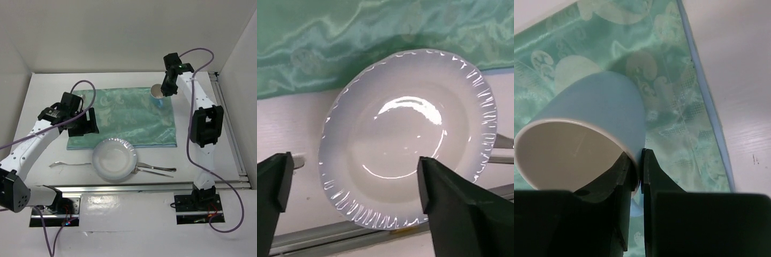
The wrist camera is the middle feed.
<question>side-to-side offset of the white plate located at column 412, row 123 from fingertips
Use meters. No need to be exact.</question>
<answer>0.06 m right</answer>
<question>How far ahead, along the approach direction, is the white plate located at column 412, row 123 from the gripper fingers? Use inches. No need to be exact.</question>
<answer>5 in</answer>
